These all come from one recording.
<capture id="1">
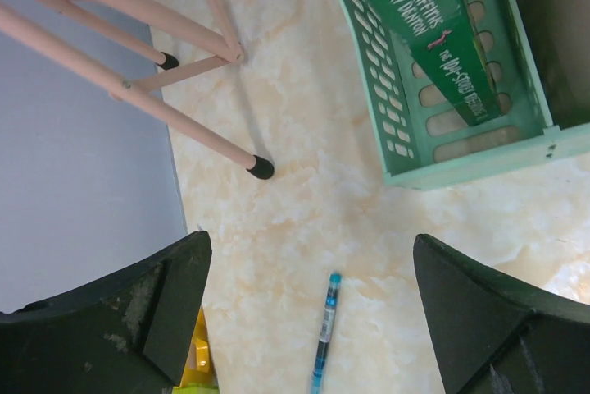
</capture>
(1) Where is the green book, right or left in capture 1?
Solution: right
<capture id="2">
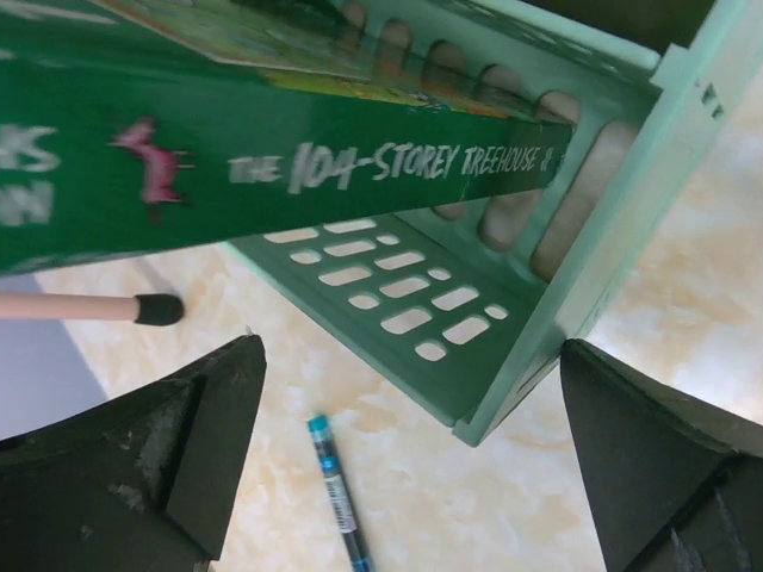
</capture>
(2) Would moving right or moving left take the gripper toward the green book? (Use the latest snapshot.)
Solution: left
